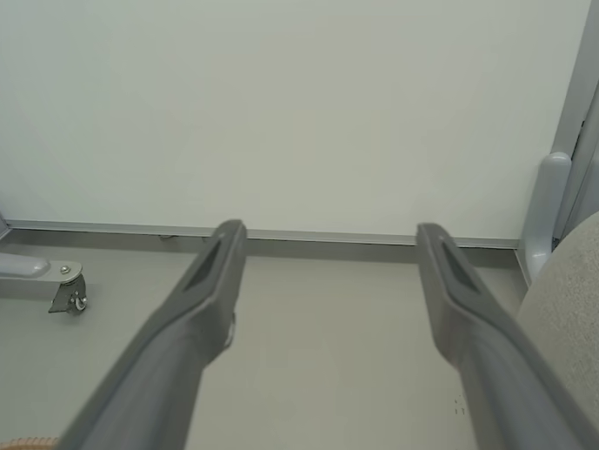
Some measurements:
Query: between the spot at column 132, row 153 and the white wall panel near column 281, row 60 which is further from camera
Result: The spot at column 132, row 153.
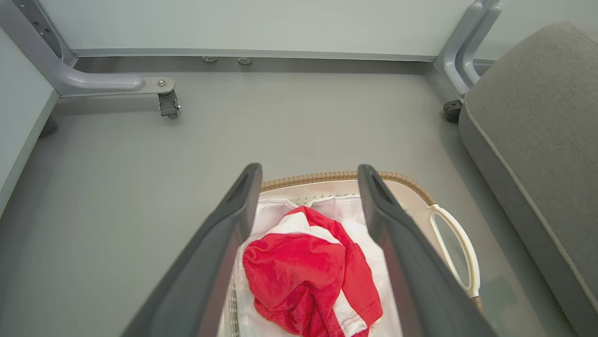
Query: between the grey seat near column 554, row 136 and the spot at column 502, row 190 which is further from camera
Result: The spot at column 502, row 190.
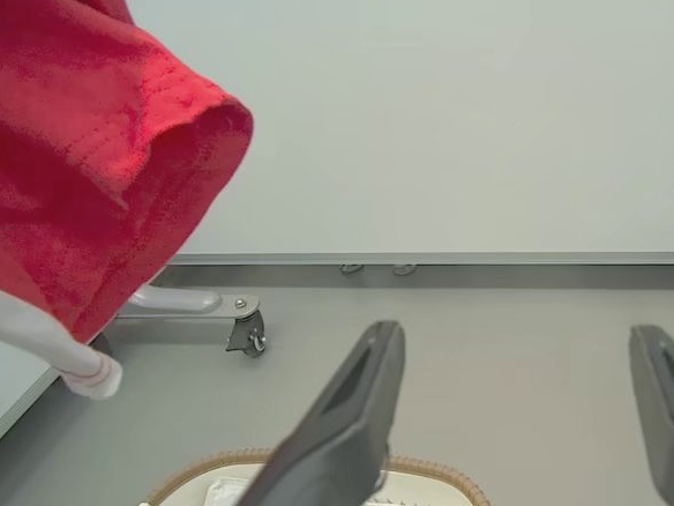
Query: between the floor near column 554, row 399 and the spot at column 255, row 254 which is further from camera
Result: The spot at column 255, row 254.
